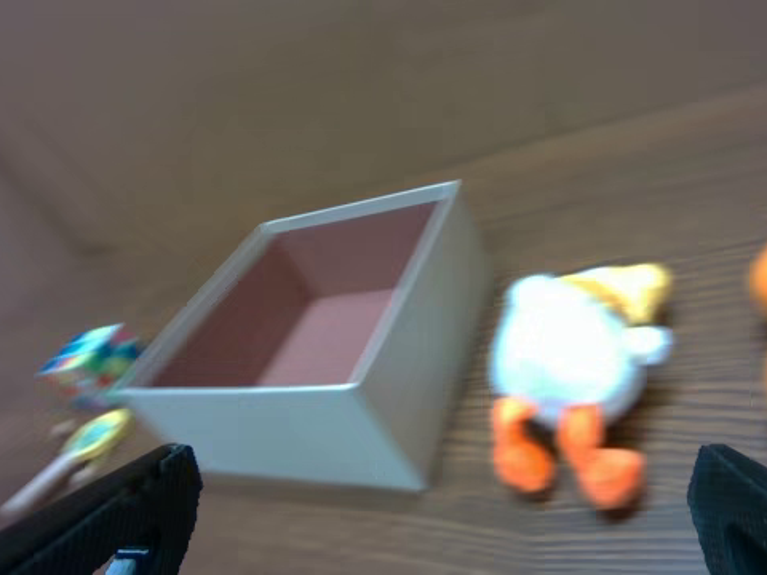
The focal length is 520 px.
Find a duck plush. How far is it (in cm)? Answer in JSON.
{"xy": [576, 344], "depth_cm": 25.1}
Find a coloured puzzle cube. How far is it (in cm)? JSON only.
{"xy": [88, 364], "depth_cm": 47.8}
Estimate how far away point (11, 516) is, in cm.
42.2
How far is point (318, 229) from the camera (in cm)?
44.8
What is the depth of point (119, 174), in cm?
80.6
